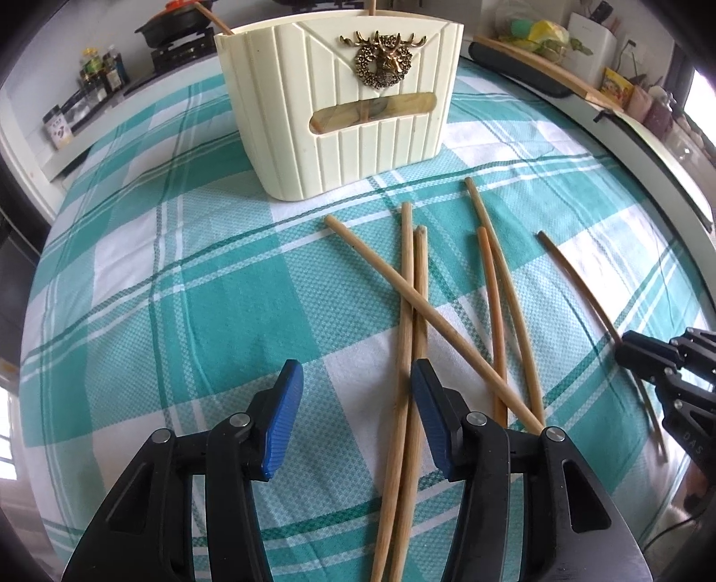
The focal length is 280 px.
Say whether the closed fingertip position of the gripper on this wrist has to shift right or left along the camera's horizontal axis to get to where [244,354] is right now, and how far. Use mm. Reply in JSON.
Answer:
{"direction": "left", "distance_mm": 59}

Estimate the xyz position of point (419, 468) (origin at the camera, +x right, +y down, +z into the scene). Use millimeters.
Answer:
(30, 80, 109)

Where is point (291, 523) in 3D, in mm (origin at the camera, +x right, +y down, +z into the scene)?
(-31, 108, 96)

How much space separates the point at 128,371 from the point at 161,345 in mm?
34

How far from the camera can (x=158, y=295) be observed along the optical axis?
0.154 meters

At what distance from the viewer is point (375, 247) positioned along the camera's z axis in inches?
6.58

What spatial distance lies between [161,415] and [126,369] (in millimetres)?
45

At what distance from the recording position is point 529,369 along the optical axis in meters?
0.126

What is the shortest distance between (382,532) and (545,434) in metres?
0.086

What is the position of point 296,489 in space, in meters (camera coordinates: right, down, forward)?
(-0.028, 0.091, 0.105)

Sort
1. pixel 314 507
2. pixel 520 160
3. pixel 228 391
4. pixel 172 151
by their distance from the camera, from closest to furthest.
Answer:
1. pixel 314 507
2. pixel 228 391
3. pixel 520 160
4. pixel 172 151

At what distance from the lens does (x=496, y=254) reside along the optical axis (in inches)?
6.33

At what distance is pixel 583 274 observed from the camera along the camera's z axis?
160mm

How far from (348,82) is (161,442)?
0.186m

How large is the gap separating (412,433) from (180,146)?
36.9 cm

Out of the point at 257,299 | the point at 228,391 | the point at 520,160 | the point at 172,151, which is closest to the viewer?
the point at 228,391

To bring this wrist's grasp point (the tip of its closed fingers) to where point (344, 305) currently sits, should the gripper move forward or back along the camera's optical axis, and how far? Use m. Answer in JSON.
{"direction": "forward", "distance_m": 0.019}

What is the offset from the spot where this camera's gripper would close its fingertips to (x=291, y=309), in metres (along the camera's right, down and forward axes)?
(-0.035, -0.028, 0.019)

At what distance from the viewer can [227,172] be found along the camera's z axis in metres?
0.211

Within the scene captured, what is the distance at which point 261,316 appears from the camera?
14.7 cm

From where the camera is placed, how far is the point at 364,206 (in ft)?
0.604

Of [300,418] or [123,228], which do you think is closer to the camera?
[300,418]

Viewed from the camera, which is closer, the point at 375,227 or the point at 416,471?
the point at 416,471

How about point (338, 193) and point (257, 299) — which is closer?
point (257, 299)

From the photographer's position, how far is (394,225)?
0.579 feet

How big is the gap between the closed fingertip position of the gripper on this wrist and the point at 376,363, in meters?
0.011

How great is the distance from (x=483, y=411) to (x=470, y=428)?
5.9 cm
